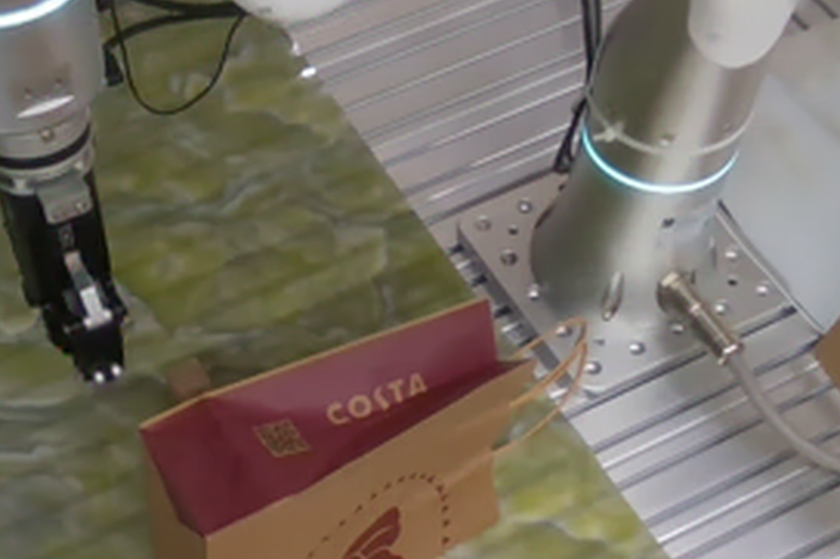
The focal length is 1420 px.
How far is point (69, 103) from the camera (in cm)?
78.7
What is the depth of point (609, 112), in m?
1.09
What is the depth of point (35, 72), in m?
0.76
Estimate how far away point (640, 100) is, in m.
1.05
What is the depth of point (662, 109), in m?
1.05
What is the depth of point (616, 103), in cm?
107.5
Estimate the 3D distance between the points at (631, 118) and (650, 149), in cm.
2.9
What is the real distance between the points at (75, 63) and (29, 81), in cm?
2.9
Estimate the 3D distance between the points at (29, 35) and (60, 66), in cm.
2.6
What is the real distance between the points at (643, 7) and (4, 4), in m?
0.49
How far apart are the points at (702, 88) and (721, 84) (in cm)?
1.3
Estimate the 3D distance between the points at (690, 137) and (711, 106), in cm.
3.2
